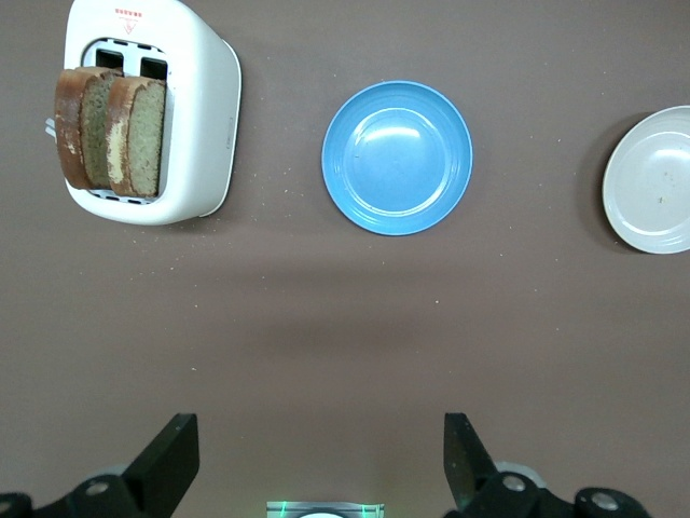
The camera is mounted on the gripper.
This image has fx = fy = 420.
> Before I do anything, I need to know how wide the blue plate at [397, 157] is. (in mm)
196
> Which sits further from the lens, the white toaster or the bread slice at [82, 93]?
white toaster
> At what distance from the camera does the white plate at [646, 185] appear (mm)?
580
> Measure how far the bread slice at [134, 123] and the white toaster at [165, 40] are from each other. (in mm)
100
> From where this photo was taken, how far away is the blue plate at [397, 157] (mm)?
565
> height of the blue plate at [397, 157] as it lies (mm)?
21
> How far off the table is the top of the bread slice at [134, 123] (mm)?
231
